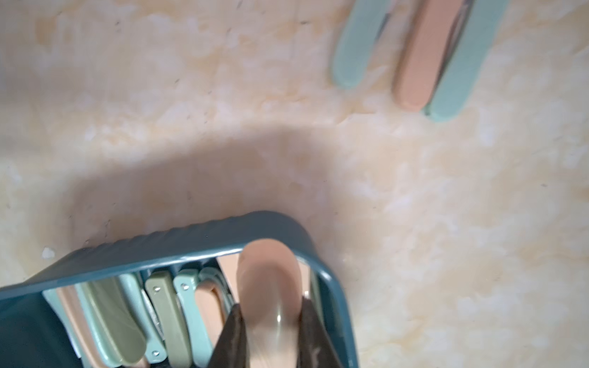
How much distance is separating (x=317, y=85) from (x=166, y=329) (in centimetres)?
22.2

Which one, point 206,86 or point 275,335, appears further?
point 206,86

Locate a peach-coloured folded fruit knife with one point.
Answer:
(264, 270)

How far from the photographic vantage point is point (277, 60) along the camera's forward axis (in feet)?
0.515

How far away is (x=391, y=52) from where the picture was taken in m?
0.160

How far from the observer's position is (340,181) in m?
0.184

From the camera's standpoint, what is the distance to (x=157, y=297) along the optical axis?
0.188 metres

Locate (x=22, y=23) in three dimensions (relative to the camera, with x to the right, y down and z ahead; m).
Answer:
(-0.181, -0.099, 0.140)

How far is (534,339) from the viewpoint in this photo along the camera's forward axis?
0.239 metres

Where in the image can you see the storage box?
(177,240)

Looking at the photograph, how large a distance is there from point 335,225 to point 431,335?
0.141 m

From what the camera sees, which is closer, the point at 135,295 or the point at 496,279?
the point at 135,295

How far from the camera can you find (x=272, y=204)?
0.186 m

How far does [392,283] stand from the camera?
21.3 centimetres

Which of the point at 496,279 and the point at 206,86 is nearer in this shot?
the point at 206,86

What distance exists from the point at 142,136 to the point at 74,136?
5.2cm

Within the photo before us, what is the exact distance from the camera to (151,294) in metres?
0.187

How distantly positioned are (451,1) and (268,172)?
0.488ft

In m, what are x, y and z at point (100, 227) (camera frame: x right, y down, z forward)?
(-0.163, 0.034, 0.184)
